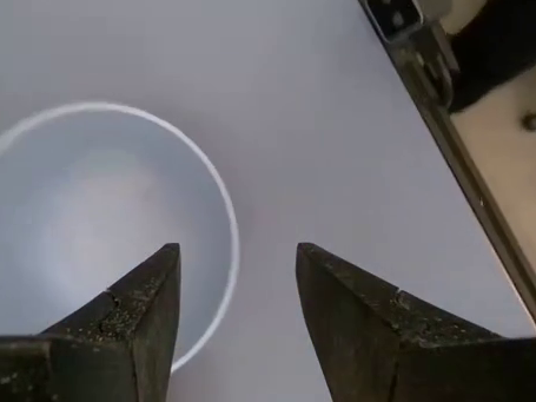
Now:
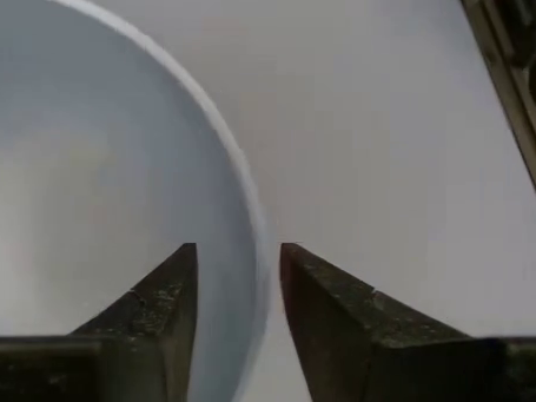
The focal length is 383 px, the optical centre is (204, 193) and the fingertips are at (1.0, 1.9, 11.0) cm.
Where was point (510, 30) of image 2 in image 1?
[432, 81]
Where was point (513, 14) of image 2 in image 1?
[429, 72]
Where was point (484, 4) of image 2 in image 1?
[412, 64]
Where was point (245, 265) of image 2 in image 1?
[223, 265]
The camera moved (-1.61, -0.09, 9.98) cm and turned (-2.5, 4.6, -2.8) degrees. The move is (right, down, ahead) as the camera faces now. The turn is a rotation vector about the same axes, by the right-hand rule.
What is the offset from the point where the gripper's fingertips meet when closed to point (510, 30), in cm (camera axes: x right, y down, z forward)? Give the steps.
Same point in image 1: (432, 81)
Lens distortion: small
Corrected for the turn = (432, 81) rotated by (2.5, -4.6, 2.8) degrees = (400, 78)
Shift in x = 400 − 510 = -110 px
Pixels from centre = 400 − 204 = 196 px
Depth = (focal length × move right − pixels from centre × move ahead) / shift = (383 × (-1.61) − 196 × 9.98) / (-110) = (-616.63 − 1956.08) / (-110) = -2572.71 / (-110) = 23.4 cm
Right of the camera ≈ 18.9 cm
Down from the camera ≈ -10.2 cm
From the fingertips = (right, down, depth) − fingertips = (18.9, -10.2, 23.4) − (1.0, 1.9, 11.0) = (17.9, -12.1, 12.4) cm
Between the fingers? no
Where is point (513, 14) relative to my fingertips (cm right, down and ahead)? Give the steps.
Same point in image 1: (429, 72)
Lens distortion: small
Corrected for the turn = (429, 72) rotated by (2.5, -4.6, 2.8) degrees = (398, 69)
Shift in x = 398 − 513 = -115 px
Pixels from centre = 398 − 204 = 194 px
Depth = (focal length × move right − pixels from centre × move ahead) / shift = (383 × (-1.61) − 194 × 9.98) / (-115) = (-616.63 − 1936.12) / (-115) = -2552.75 / (-115) = 22.2 cm
Right of the camera ≈ 18.1 cm
Down from the camera ≈ -10.6 cm
From the fingertips = (right, down, depth) − fingertips = (18.1, -10.6, 22.2) − (1.0, 1.9, 11.0) = (17.1, -12.5, 11.2) cm
Between the fingers? no
